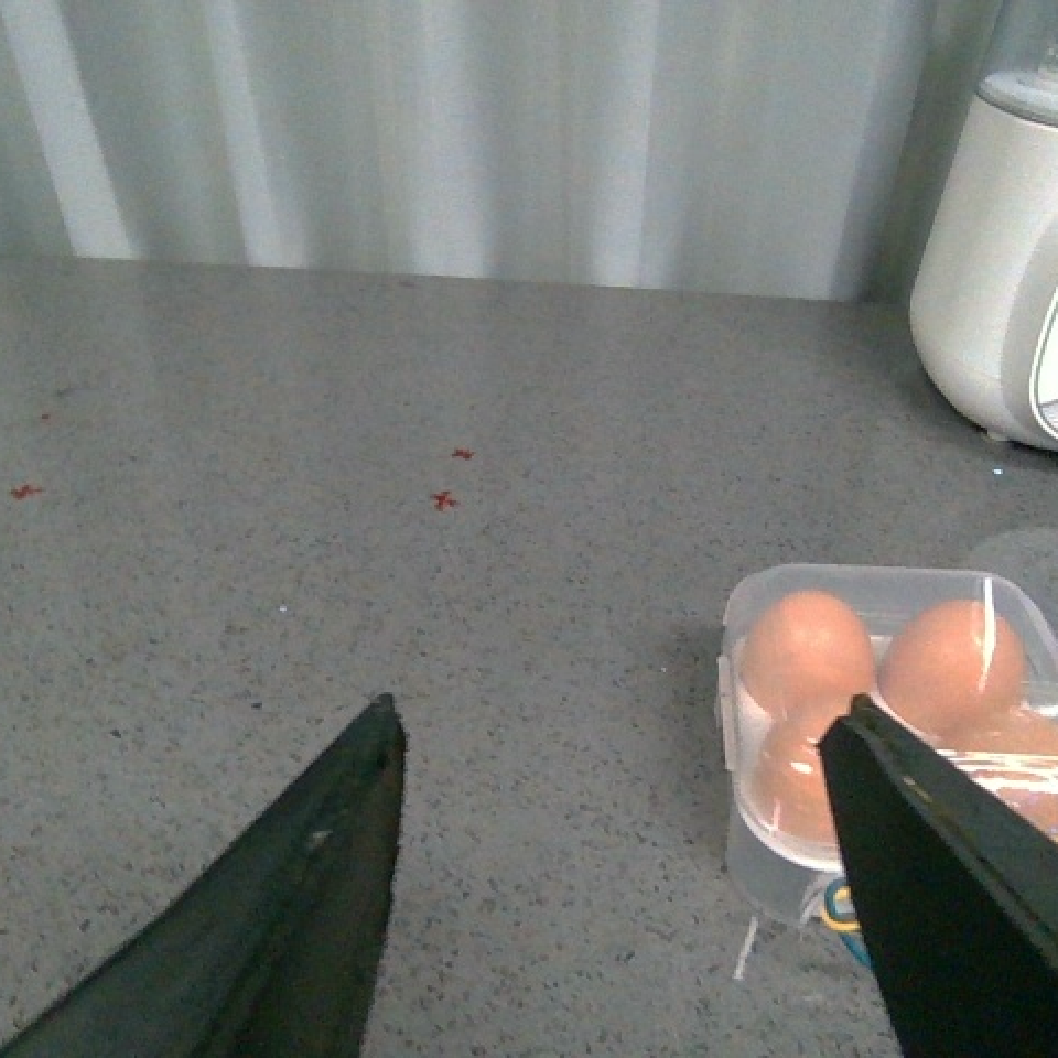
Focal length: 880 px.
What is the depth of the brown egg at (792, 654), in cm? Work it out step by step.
Real span ~ 4.0 cm
Edges: (742, 666), (866, 637)
Span in pixels = sqrt((866 - 742)**2 + (666 - 637)**2) = 127 px
Distance from the camera = focal length * real span / span in pixels = 880 * 4.0 / 127 = 27.7 cm
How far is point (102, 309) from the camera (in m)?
0.653
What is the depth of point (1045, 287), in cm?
41.7
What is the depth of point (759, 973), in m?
0.237
